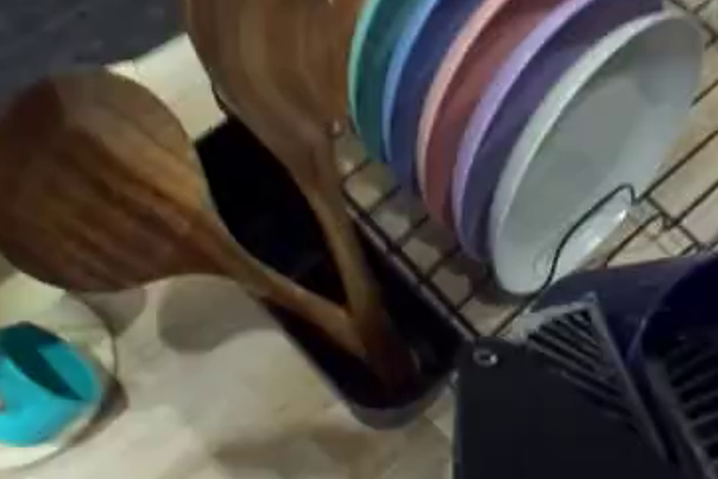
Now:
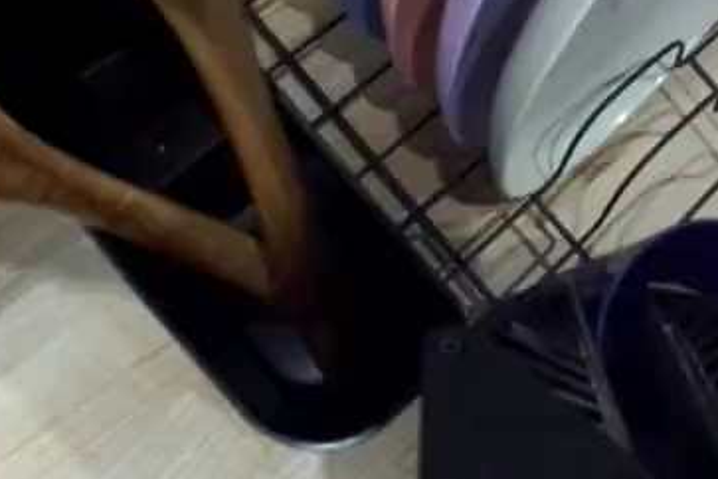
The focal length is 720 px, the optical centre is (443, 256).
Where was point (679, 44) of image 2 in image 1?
[628, 186]
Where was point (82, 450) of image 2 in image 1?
[235, 473]
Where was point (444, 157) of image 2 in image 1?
[469, 273]
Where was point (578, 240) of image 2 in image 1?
hidden
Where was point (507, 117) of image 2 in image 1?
[490, 234]
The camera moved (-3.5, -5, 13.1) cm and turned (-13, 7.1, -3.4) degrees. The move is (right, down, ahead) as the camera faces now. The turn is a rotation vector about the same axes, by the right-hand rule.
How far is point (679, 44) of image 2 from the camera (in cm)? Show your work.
In image 1: (628, 186)
Lens distortion: small
Without the rotation = (628, 186) rotated by (13, -7.1, 3.4) degrees = (550, 27)
Disparity in x = 550 − 679 = -129 px
Pixels from centre = 550 − 443 = 107 px
Depth = (focal length × move right − pixels from centre × move ahead) ÷ disparity = (720 × (-3.5) − 107 × 13.1) ÷ (-129) = (-2520 − 1401.7) ÷ (-129) = -3921.7 ÷ (-129) = 30.4 cm
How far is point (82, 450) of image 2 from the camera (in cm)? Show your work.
In image 1: (235, 473)
Lens distortion: small
Without the rotation = (235, 473) rotated by (13, -7.1, 3.4) degrees = (137, 294)
Disparity in y = 294 − 450 = -156 px
Pixels from centre = 294 − 256 = 38 px
Depth = (focal length × move down − pixels from centre × move ahead) ÷ disparity = (720 × (-5) − 38 × 13.1) ÷ (-156) = (-3600 − 497.8) ÷ (-156) = -4097.8 ÷ (-156) = 26.3 cm
